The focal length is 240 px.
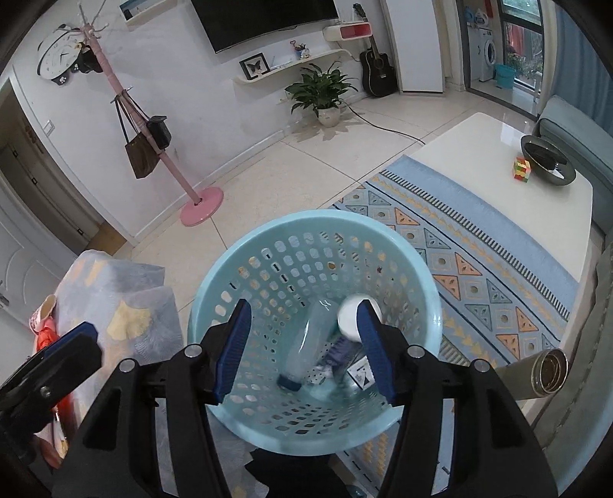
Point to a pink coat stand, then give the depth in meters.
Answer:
(199, 203), 1.551 meters

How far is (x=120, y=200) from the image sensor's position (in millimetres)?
1339

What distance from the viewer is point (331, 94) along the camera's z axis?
1.462 meters

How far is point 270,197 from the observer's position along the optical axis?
4.537 feet

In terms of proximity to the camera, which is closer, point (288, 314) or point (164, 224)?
point (288, 314)

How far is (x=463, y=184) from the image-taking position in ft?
1.824

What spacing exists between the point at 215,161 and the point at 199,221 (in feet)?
1.737

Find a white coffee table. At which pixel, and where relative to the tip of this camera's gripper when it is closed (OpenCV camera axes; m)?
[498, 169], offset (0.628, -0.297, 0.417)

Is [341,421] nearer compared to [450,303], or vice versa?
[341,421]

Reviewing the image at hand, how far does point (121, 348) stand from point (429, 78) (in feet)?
8.719

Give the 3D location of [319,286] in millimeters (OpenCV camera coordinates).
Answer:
(23, 63, 392)

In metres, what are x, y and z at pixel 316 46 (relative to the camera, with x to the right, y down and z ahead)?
(0.082, -1.653, 1.397)

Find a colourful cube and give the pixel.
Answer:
(522,169)

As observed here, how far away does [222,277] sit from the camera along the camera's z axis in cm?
28.6

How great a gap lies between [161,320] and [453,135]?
99.7cm

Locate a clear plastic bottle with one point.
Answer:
(307, 349)

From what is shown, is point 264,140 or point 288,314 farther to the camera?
point 264,140

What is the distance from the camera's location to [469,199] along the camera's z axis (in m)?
0.523

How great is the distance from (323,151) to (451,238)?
4.096ft

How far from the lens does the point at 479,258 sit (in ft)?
1.407

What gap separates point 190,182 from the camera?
1622mm

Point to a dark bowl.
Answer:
(548, 161)

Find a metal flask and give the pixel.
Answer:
[544, 374]
